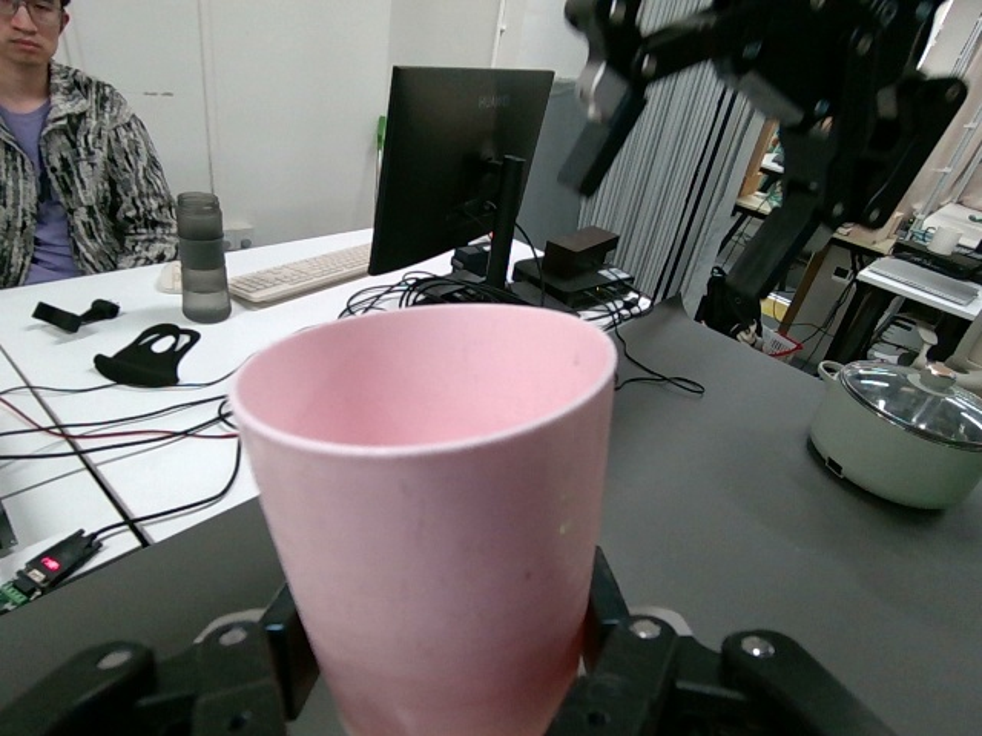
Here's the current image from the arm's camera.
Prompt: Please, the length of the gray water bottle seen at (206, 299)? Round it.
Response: approx. 9 inches

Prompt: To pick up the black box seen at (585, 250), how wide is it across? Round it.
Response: approx. 4 inches

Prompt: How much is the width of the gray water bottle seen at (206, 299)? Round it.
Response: approx. 3 inches

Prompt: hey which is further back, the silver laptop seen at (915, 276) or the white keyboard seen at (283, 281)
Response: the silver laptop

